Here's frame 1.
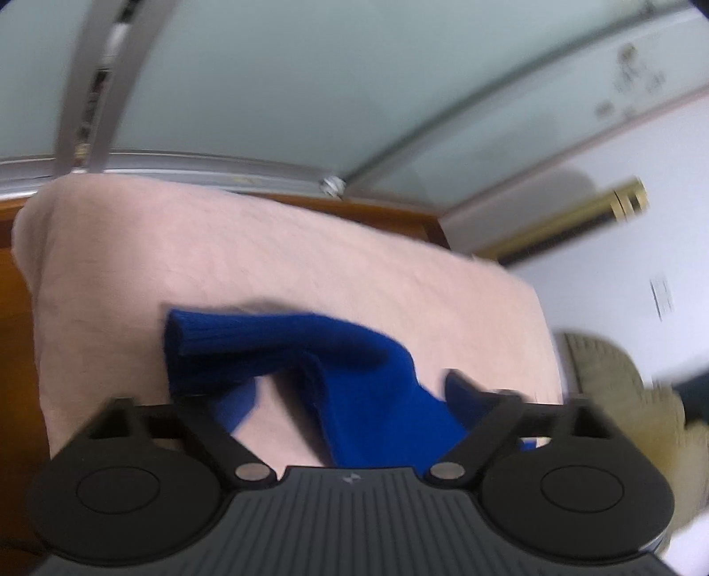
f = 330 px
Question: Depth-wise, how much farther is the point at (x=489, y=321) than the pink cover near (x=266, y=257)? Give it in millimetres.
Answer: By about 220 mm.

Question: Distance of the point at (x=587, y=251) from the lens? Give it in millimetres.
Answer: About 1174 mm.

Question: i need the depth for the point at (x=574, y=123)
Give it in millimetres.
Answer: Somewhere near 846 mm.

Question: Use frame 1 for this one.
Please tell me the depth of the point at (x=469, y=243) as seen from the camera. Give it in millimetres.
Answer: About 1523 mm from the camera.

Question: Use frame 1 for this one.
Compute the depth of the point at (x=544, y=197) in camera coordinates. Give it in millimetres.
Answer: 1260 mm from the camera.

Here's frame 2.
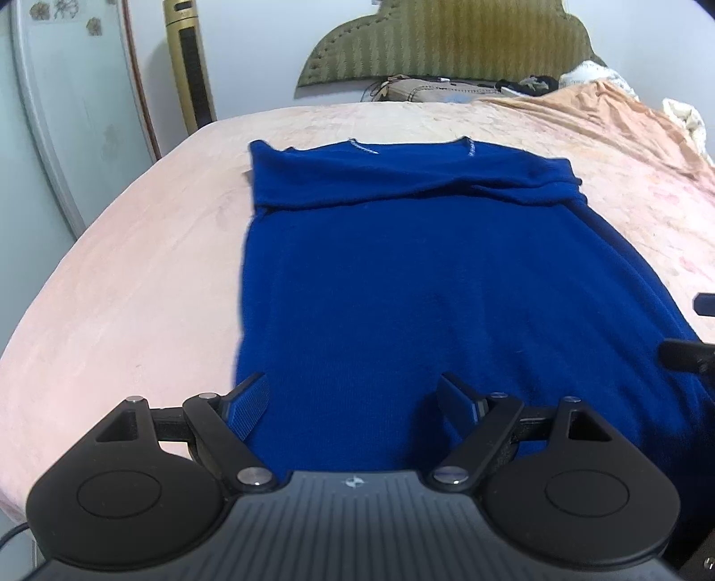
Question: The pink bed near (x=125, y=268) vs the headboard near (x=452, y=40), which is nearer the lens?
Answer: That's the pink bed.

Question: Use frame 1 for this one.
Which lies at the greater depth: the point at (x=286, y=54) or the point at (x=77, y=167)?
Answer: It's the point at (x=77, y=167).

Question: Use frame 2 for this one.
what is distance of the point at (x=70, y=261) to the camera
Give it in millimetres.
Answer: I'd estimate 303 mm.

